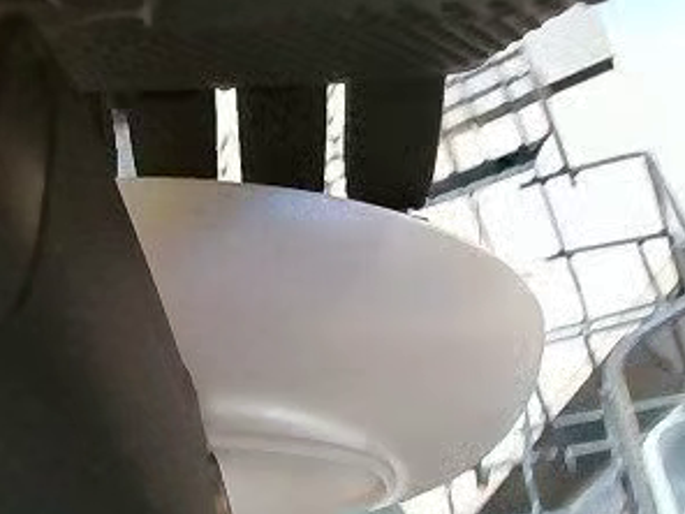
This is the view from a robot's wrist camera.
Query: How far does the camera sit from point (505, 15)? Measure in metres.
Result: Looks like 0.068 m.
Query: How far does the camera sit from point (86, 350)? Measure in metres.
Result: Looks like 0.052 m.
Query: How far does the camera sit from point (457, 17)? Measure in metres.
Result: Looks like 0.068 m.
